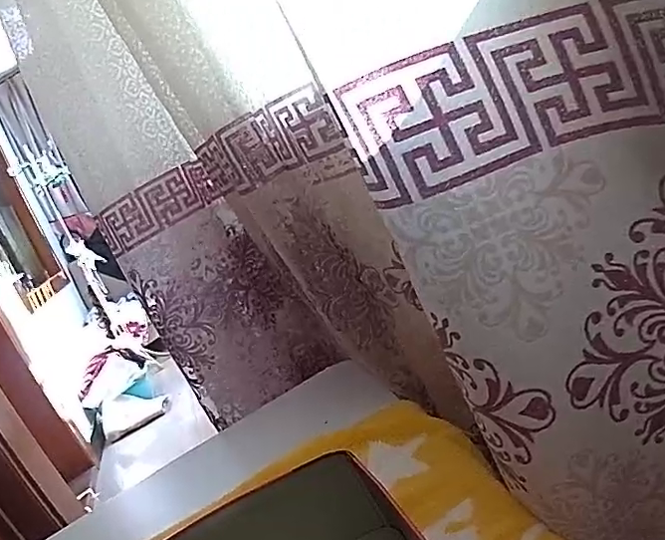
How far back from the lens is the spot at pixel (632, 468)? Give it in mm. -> Approximately 243 mm.
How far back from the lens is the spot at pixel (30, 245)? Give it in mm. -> Approximately 4136 mm.
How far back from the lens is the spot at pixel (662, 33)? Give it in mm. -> Approximately 169 mm.
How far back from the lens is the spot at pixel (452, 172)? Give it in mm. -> Approximately 208 mm.
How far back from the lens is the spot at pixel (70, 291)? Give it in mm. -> Approximately 4233 mm.
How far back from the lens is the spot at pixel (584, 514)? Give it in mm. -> Approximately 239 mm.
